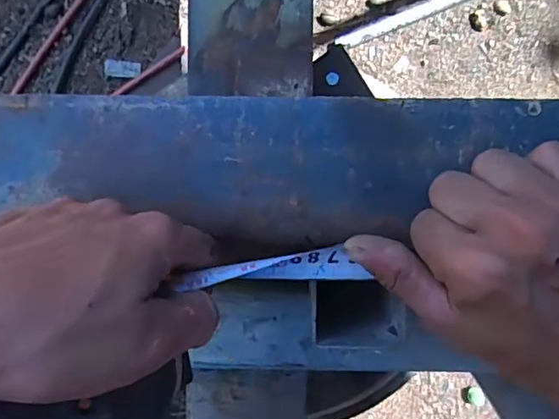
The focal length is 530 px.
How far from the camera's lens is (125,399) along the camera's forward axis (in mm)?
240

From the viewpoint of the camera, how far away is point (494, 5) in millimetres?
879

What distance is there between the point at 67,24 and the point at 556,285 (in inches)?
35.47

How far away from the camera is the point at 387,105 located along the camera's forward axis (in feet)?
0.86

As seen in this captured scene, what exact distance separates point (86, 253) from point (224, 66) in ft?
0.82

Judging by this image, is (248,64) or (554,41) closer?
(248,64)

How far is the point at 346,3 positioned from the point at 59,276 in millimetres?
814

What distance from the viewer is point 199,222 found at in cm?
27.1

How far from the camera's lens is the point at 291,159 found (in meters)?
0.27

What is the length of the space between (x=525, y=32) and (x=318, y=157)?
79.2 centimetres

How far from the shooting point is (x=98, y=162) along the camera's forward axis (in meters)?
0.27

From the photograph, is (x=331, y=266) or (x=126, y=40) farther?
(x=126, y=40)

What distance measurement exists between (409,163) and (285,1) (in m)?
0.21

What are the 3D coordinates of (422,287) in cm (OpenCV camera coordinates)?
(6.7, 3.6, 24.5)

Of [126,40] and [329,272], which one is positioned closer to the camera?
[329,272]

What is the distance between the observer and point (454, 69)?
35.02 inches

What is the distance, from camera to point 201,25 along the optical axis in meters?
0.41

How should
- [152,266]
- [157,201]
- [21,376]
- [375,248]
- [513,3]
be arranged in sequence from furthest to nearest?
[513,3]
[157,201]
[375,248]
[152,266]
[21,376]

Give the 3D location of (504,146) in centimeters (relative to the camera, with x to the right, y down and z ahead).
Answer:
(11.3, -3.2, 26.1)

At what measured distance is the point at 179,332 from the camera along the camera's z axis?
0.21m

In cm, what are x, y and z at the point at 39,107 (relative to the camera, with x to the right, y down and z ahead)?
(-12.2, -5.2, 27.0)

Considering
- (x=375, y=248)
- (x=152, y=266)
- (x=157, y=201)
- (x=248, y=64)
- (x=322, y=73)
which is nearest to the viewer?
(x=152, y=266)

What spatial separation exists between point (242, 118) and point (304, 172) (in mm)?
41
